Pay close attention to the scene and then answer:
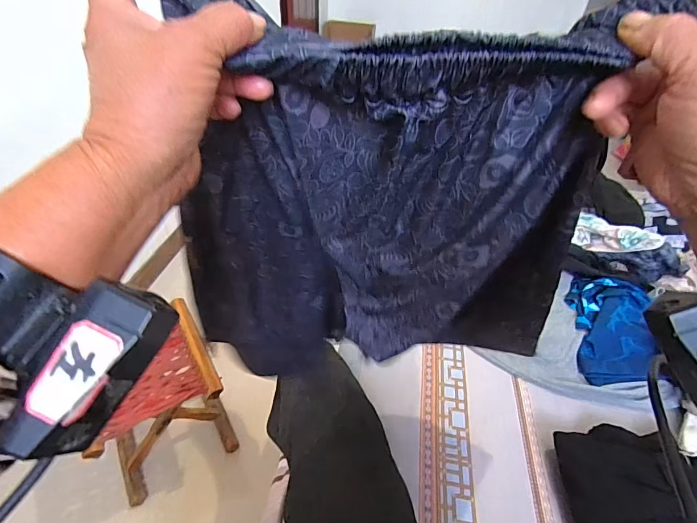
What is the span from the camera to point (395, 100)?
0.247 metres

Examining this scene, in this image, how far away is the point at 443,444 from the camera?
2.116 ft

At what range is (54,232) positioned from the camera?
163 mm

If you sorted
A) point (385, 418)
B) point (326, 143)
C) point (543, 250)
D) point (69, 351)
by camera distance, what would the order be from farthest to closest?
1. point (385, 418)
2. point (543, 250)
3. point (326, 143)
4. point (69, 351)

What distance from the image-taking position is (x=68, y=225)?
0.165 m

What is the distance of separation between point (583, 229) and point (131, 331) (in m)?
0.995

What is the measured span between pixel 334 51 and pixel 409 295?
26.4 centimetres

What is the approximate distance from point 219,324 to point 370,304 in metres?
0.201

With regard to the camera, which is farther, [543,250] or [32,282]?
[543,250]

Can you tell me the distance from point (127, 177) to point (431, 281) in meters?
0.285

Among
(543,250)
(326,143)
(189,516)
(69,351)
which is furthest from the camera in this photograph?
(189,516)

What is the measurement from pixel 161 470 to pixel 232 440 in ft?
0.595

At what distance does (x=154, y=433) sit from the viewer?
0.990 meters

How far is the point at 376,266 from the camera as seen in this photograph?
40.6 centimetres

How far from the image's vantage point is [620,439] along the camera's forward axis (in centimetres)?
59.7

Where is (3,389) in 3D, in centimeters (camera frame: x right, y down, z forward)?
(-13.5, 5.0, 15.9)

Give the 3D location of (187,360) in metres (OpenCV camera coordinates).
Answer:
(-0.383, 0.234, 0.962)

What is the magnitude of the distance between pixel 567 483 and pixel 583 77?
0.608m

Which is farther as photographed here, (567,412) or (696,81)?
(567,412)

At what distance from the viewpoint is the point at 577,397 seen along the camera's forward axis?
2.348 feet

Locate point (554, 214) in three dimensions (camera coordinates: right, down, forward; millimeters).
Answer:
(182, -42, 339)

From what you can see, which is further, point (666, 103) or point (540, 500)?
point (540, 500)

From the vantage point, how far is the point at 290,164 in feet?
1.046
